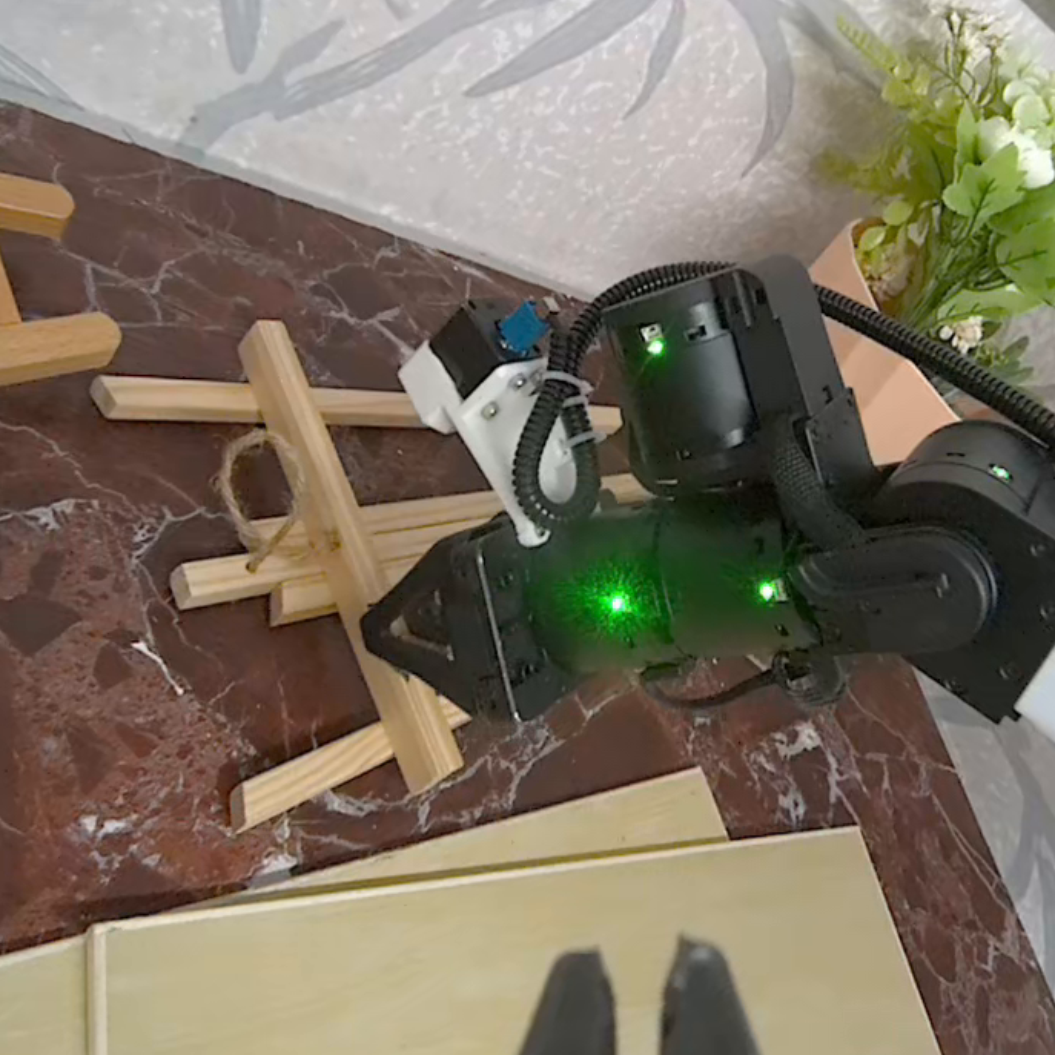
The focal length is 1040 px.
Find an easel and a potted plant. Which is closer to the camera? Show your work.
Easel: pixel (352, 545), depth ≈ 47.6 cm
Potted plant: pixel (997, 174), depth ≈ 62.6 cm
Compare the depths: 47.6 < 62.6
Closer: easel
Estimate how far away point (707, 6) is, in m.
0.665
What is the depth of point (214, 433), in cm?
49.5
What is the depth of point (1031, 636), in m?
0.301
